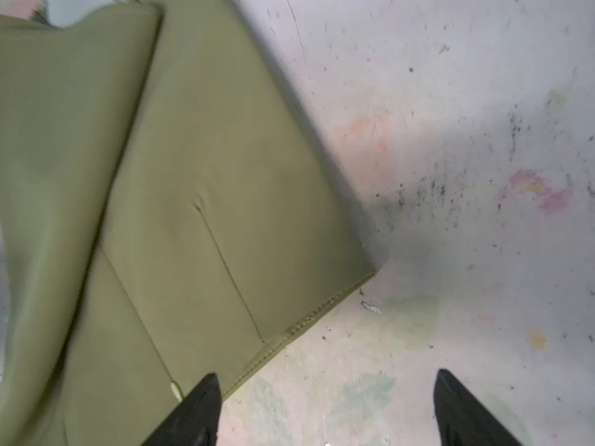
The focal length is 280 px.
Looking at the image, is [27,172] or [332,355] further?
[27,172]

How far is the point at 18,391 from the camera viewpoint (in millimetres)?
219

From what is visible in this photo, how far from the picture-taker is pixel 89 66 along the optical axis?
21.3 cm

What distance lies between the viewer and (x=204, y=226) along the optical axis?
0.634ft

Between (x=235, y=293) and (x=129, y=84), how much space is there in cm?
16.0

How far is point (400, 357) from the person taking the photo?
154 millimetres

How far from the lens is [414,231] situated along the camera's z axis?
157 mm

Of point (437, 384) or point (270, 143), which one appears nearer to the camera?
point (437, 384)

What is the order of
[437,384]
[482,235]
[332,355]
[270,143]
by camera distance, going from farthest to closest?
1. [270,143]
2. [332,355]
3. [482,235]
4. [437,384]

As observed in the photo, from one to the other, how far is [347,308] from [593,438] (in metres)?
0.13

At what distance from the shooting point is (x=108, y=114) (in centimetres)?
20.9

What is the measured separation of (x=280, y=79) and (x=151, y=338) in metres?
0.19

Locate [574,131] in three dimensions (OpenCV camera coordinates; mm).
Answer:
(144, -44, 133)

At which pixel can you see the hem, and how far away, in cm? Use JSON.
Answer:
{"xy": [307, 318], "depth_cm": 17.3}

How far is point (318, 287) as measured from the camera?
0.565 ft

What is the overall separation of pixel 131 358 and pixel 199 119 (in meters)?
0.16

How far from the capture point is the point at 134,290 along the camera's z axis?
206 mm

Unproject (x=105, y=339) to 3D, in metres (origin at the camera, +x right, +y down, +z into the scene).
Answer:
(-0.138, 0.079, 0.215)
